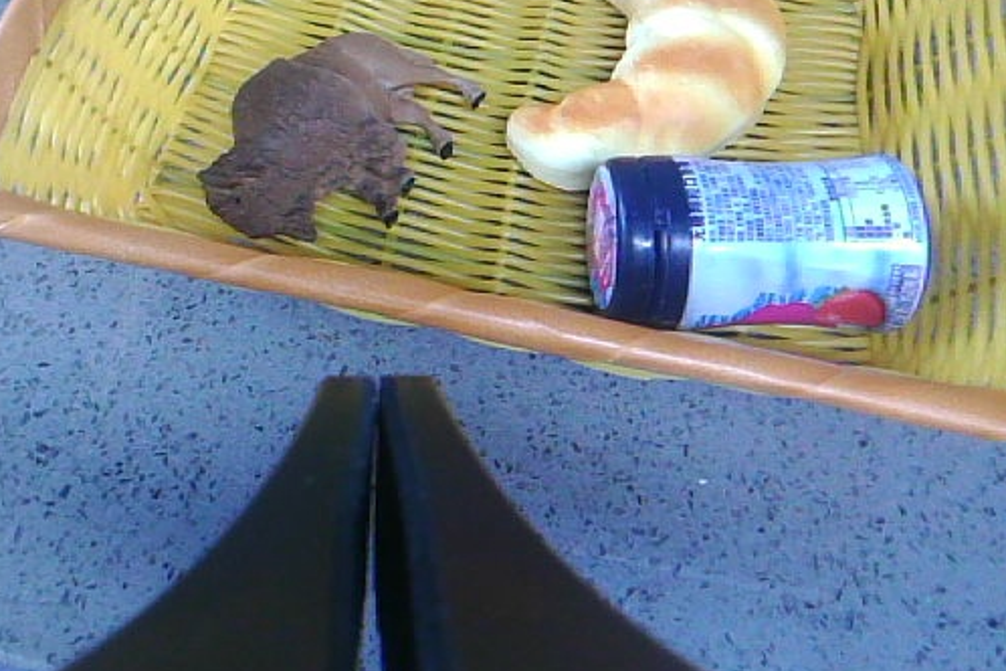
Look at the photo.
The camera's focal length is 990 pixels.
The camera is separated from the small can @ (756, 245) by 26 cm.
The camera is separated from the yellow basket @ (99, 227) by 22 cm.
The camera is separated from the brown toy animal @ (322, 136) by 29 cm.
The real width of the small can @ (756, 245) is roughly 4 cm.
